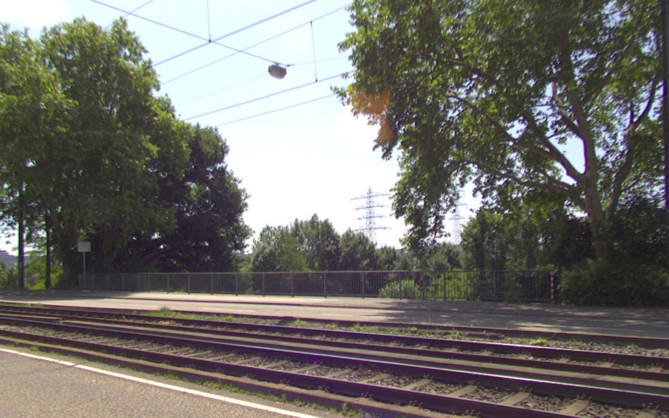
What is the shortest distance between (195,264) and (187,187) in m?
7.27

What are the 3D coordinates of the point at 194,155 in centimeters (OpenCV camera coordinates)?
(-1257, -459, 5083)

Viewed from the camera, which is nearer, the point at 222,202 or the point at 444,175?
the point at 444,175

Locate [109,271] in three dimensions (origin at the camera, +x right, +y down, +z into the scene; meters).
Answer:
(-17.41, 4.65, 42.81)

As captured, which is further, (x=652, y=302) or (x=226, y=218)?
(x=226, y=218)

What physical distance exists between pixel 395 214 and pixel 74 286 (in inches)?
1163

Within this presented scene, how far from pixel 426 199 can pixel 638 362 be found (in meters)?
19.9

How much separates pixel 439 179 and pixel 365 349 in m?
15.1

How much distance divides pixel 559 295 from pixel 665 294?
3553mm

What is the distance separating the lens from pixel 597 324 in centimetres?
1520

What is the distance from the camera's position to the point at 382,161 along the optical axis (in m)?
23.1

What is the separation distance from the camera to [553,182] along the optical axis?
24.4m

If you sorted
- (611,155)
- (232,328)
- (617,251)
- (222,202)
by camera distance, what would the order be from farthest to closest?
1. (222,202)
2. (611,155)
3. (617,251)
4. (232,328)

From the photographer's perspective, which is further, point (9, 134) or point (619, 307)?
point (9, 134)

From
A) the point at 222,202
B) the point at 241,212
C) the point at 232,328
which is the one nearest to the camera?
the point at 232,328

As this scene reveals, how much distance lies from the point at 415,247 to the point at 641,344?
17792mm

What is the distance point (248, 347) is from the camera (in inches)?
431

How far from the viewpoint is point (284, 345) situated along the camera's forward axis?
11.6 m

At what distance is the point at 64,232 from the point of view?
50237 mm

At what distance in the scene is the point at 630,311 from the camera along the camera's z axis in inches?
727

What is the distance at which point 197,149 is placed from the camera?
50467 mm

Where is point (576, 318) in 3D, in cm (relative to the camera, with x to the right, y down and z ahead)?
(695, 307, 1658)

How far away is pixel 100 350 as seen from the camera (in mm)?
10469
